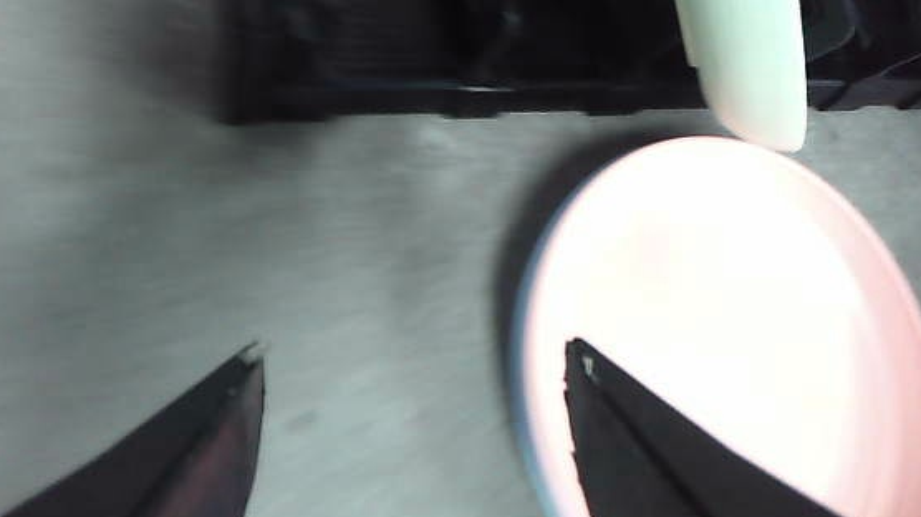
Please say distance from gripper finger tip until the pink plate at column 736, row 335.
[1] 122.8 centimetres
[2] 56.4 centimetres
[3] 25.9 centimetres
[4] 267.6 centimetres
3
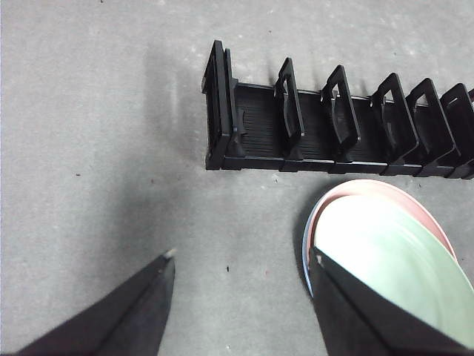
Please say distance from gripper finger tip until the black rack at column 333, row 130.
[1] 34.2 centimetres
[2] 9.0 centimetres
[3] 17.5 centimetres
1
